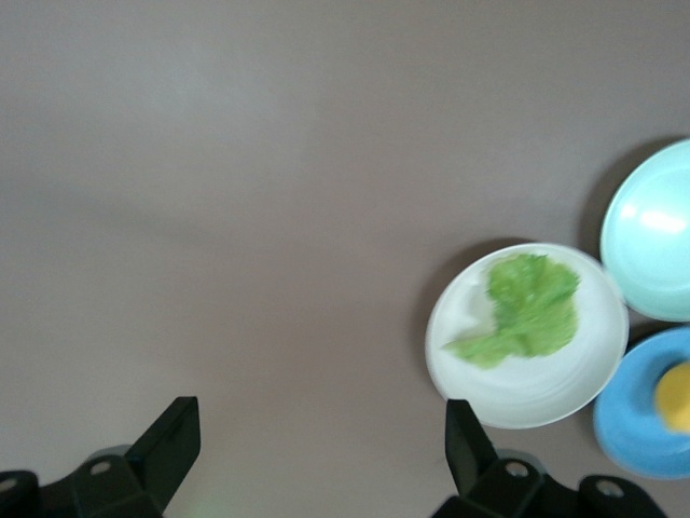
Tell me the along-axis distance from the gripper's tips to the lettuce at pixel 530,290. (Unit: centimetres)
31.1 cm
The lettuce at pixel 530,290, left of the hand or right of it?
right
